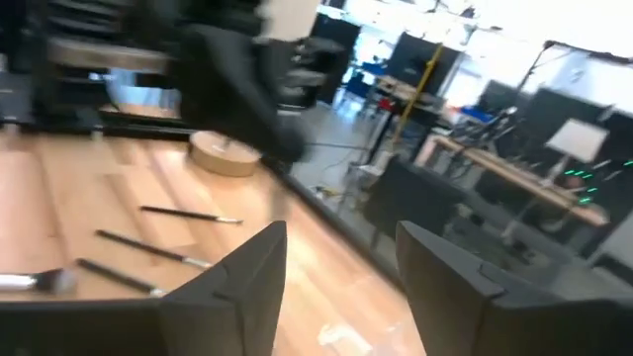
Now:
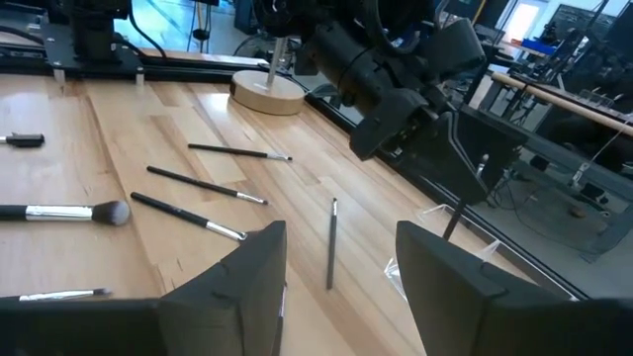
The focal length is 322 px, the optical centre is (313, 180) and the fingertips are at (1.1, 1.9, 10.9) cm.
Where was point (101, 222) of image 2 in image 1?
[42, 292]
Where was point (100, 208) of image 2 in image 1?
[44, 276]
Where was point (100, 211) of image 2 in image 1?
[43, 279]
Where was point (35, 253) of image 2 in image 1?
out of view
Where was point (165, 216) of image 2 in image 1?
[111, 283]
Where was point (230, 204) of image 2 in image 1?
[177, 269]
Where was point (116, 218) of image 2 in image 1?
[59, 287]
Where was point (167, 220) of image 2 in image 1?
[113, 288]
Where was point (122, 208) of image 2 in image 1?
[65, 276]
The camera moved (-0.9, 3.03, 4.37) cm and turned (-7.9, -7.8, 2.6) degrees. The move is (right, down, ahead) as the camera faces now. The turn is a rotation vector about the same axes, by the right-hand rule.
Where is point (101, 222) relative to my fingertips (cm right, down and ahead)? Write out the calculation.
Match in image 1: (42, 292)
Lens distortion: small
Without the rotation = (42, 292) rotated by (7.9, 7.8, -2.6) degrees = (121, 246)
Parallax in y = 246 - 222 = 24 px
Pixels from centre = 246 - 180 = 66 px
Depth = (focal length * move down - pixels from centre * move ahead) / parallax = (322 * 3.03 - 66 * 4.37) / 24 = (975.66 - 288.42) / 24 = 687.24 / 24 = 28.6 cm
Right of the camera ≈ -19.1 cm
Down from the camera ≈ 3.9 cm
Offset = (right, down, depth) - fingertips = (-19.1, 3.9, 28.6) - (1.1, 1.9, 10.9) = (-20.2, 2.0, 17.7) cm
Between the fingers? no
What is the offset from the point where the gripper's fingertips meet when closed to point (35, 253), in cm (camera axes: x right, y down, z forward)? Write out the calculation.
Match in image 1: out of view, so can't triangulate
Estimated depth ≈ 24.5 cm
Right of the camera ≈ -21.5 cm
Down from the camera ≈ 5.7 cm
Offset = (right, down, depth) - fingertips = (-21.5, 5.7, 24.5) - (1.1, 1.9, 10.9) = (-22.6, 3.8, 13.6) cm
Between the fingers? no
